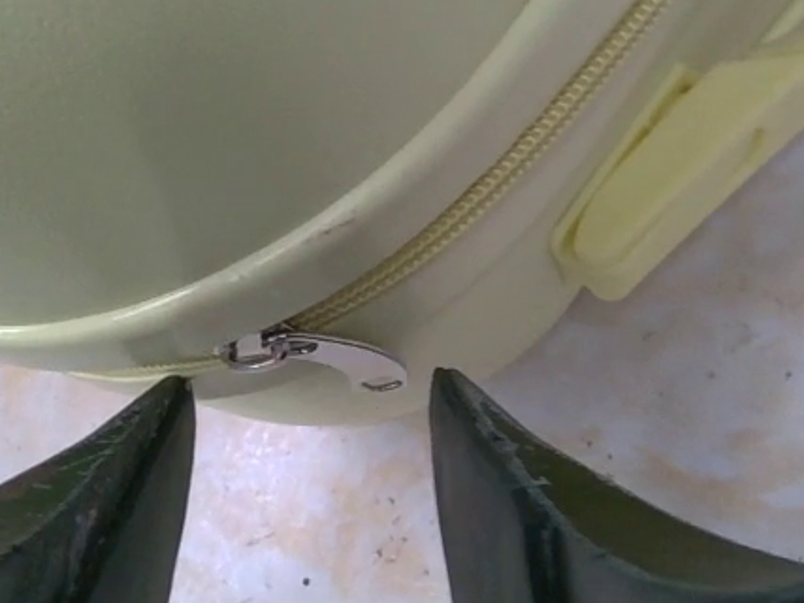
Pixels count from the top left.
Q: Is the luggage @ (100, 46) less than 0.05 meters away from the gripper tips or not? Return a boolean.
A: False
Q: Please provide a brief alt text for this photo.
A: Robot gripper near a metal zipper pull
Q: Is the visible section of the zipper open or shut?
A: The visible section of the zipper is shut.
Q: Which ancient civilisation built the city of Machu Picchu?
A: Machu Picchu was built by the Inca civilisation.
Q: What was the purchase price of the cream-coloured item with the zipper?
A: The purchase price cannot be determined from the photo.
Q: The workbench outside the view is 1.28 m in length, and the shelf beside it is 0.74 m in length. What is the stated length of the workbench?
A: 1.28 m
